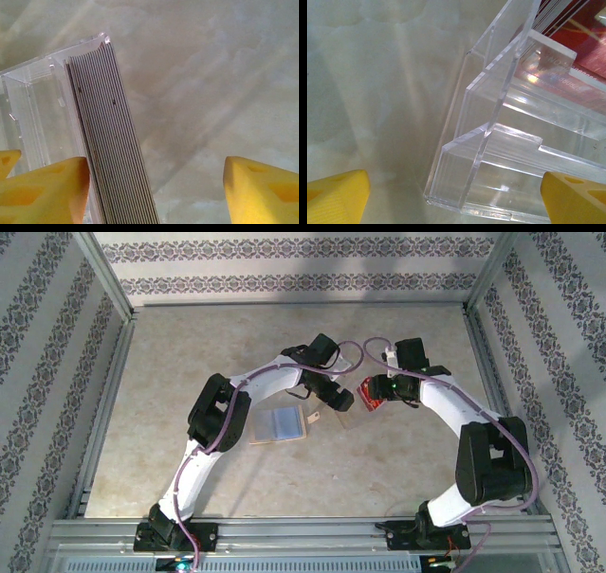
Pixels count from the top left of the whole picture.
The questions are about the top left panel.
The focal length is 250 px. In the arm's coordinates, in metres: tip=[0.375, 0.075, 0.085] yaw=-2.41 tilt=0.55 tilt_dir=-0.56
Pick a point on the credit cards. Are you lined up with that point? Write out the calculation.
Credit cards: pixel (112, 137)
Going straight down, the gripper lands at: (174, 137)
Offset right in the image ≈ -0.017 m
Offset up in the image ≈ 0.013 m
Image right, in the arm's axes = (cos(yaw), sin(yaw)) = (cos(-2.41), sin(-2.41)) = (-0.744, -0.668)
Image up, in the arm's axes = (-sin(yaw), cos(yaw)) = (0.668, -0.744)
Move = offset right × image right + offset up × image up = -0.017 × (-0.744, -0.668) + 0.013 × (0.668, -0.744) = (0.021, 0.002) m
New position = tip + move = (0.375, 0.075) + (0.021, 0.002) = (0.396, 0.077) m
Length of the move = √(0.021² + 0.002²) = 0.021 m
Lined up (within 0.02 m)? 0.021 ≥ 0.02, so no
